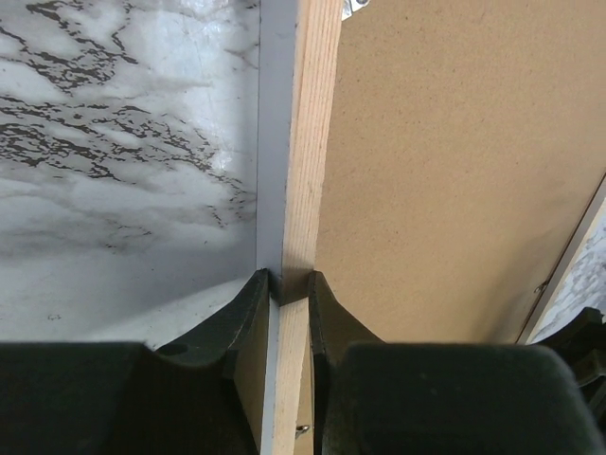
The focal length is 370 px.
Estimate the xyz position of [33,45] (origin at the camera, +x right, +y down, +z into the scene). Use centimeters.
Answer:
(-6.3, -4.3, 8.5)

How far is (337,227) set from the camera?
0.164m

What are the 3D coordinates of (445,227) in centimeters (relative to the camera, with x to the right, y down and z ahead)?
(8.1, -0.3, 21.5)

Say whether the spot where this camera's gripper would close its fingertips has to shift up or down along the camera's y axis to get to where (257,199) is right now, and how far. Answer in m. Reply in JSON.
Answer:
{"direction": "up", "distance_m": 0.031}

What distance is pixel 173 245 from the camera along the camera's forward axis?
0.130 metres

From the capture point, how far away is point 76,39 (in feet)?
0.290

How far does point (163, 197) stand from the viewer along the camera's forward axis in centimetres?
12.0

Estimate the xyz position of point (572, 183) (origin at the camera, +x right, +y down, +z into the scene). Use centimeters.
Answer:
(20.9, -3.8, 28.8)

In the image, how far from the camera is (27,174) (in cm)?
9.6

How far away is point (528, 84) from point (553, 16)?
0.101 feet

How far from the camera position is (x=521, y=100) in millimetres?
195

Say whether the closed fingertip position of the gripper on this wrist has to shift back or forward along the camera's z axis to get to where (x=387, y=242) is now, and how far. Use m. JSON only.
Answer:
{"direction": "forward", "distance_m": 0.041}

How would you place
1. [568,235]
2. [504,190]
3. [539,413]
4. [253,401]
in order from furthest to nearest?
[568,235] > [504,190] > [253,401] > [539,413]

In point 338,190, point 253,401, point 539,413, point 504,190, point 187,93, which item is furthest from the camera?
point 504,190

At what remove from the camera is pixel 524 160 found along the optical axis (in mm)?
228

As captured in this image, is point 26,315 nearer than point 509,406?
No

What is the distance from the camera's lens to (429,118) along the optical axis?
0.162 metres

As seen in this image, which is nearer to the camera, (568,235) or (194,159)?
(194,159)

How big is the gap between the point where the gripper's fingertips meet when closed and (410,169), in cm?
7.7

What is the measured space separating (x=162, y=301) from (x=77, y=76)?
0.080m

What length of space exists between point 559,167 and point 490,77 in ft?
0.435

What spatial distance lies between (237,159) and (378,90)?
59mm

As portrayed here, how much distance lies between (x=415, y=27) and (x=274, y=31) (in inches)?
2.27

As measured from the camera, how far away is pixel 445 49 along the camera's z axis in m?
0.146

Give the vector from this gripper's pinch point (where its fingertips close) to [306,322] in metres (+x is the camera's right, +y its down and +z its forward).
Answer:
(0.007, 0.020, 0.010)

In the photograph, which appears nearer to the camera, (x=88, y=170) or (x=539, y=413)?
(x=539, y=413)

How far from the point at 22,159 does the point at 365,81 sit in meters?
0.109
